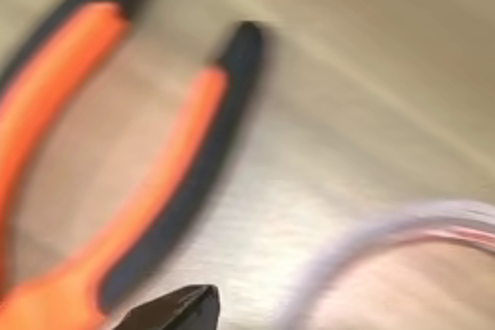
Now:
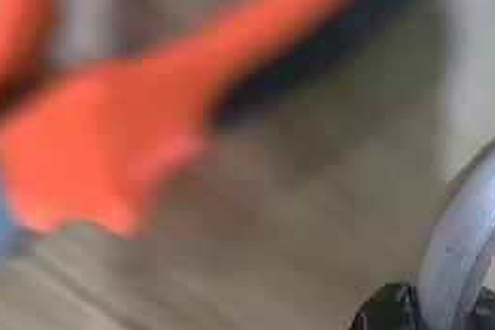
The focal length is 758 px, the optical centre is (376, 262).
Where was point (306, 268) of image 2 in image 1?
out of view
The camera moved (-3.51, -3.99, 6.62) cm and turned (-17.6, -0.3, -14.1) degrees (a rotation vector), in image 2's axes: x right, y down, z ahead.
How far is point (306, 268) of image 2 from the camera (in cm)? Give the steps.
In image 1: out of view, so can't triangulate
Estimated depth ≈ 11.1 cm
